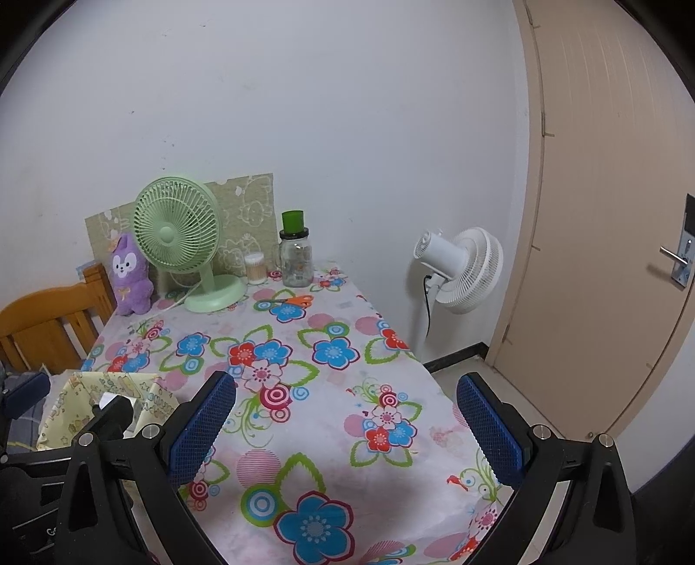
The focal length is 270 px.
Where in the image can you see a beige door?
(608, 217)

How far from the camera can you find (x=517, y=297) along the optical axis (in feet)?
3.65

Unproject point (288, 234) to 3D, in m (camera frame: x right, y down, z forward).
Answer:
(-0.135, -0.151, 0.610)

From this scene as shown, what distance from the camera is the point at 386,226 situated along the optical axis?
83.4 centimetres

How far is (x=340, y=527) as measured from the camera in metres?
0.20

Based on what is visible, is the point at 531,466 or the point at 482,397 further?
the point at 482,397

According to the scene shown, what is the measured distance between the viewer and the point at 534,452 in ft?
0.18

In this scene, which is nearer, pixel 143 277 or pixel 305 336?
pixel 305 336

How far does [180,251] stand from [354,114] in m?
0.58

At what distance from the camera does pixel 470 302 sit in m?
0.72

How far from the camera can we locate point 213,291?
61.4cm

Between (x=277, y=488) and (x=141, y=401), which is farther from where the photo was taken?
(x=141, y=401)

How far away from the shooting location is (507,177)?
2.943 ft

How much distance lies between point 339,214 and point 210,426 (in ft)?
2.43

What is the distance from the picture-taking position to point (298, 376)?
16.07 inches

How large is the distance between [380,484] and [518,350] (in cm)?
123.5

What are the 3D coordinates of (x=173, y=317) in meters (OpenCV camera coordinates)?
(-0.418, 0.047, 0.555)

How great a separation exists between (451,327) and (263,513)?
1174 mm

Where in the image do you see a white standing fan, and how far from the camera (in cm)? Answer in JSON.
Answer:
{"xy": [461, 270], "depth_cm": 75.7}
